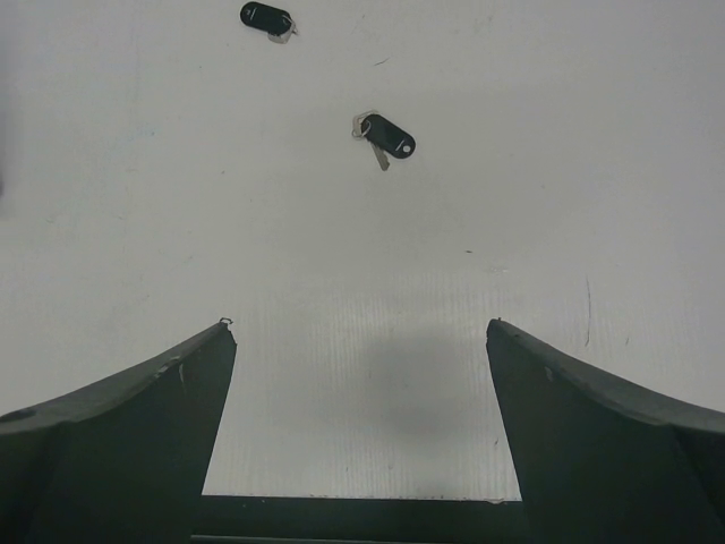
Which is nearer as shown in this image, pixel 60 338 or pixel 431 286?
pixel 431 286

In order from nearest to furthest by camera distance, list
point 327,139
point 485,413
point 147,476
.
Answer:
point 147,476 < point 485,413 < point 327,139

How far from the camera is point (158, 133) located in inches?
15.04

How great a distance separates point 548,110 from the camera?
34.4 centimetres

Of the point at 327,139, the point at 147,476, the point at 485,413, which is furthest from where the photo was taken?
the point at 327,139

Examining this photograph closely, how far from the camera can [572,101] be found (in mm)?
343

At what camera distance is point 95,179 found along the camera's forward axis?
384mm

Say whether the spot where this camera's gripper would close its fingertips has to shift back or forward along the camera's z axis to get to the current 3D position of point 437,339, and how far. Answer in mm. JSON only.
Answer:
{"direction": "forward", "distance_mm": 184}

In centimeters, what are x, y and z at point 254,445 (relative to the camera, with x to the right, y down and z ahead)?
(-8.5, 13.0, 34.0)

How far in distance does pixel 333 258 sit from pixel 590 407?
0.279 m

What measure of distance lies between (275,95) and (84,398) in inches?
13.42

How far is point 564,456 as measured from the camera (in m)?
0.093

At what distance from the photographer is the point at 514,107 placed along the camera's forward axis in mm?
348

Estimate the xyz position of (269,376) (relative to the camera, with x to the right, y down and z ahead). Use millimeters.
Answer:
(-74, 77, 345)

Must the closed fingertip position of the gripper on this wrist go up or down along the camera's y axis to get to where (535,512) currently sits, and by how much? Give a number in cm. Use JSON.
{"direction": "down", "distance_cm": 4.1}

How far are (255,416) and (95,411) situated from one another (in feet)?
0.930

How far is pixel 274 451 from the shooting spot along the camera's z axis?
33.8 centimetres

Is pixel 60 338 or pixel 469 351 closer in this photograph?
pixel 469 351

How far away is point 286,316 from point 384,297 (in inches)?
3.12

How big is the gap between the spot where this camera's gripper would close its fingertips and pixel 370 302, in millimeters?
193

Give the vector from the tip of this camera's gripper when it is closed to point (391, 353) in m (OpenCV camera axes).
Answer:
(0.022, 0.039, 0.187)

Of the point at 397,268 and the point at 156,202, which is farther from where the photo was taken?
the point at 156,202

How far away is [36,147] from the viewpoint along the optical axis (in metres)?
0.395

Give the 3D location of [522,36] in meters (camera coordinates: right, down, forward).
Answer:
(0.128, -0.195, 0.354)

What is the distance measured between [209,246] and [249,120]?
112 millimetres

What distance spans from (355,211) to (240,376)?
0.522ft

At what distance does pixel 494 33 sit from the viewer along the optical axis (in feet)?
1.171
